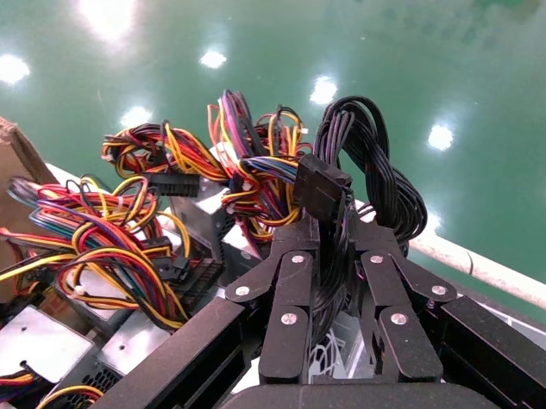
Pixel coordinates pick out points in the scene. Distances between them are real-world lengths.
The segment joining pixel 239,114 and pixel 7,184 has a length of 213 millimeters.
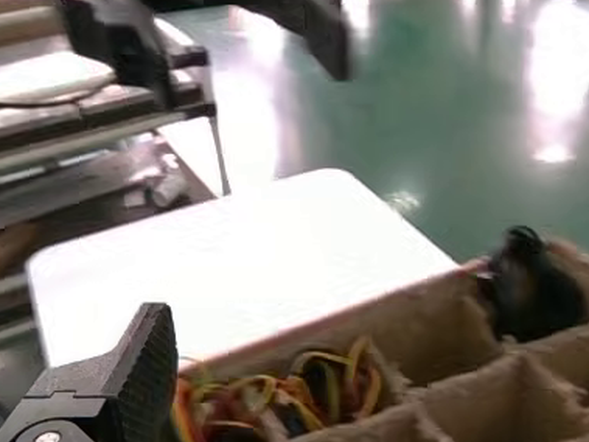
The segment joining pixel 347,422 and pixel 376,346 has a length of 68 millimeters.
